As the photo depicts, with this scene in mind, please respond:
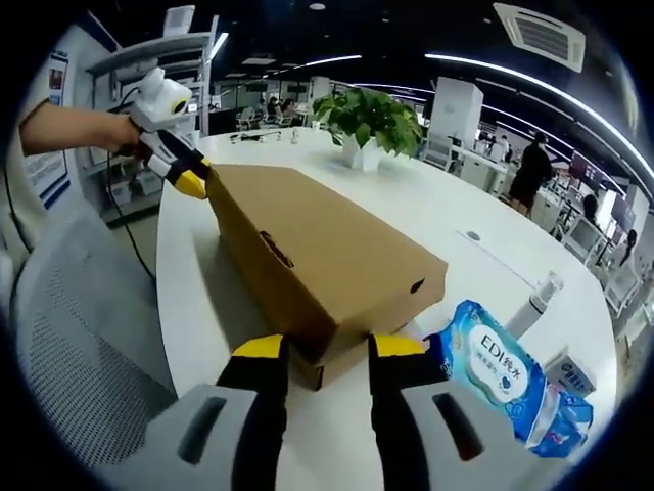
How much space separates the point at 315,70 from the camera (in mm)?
5108

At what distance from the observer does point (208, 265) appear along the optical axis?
277 mm

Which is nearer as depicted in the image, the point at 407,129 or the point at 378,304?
the point at 378,304

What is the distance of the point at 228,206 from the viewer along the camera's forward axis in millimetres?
190

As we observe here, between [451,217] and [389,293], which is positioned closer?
[389,293]

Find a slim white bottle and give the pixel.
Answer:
[533, 304]

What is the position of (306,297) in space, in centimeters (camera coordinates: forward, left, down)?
(10.1, 1.1, 2.7)

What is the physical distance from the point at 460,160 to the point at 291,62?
217.62 inches

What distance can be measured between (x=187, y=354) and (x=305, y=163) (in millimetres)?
691

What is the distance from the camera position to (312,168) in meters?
0.680

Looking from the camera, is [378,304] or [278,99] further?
[278,99]

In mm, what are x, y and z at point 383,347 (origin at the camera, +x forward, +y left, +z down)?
(91, -27, 50)

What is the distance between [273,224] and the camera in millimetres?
150

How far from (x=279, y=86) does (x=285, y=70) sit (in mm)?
619

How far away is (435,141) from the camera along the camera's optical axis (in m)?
2.778

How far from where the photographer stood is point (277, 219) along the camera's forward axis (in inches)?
6.26

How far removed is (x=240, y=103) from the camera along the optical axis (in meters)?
5.175

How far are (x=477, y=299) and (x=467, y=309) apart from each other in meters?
0.096
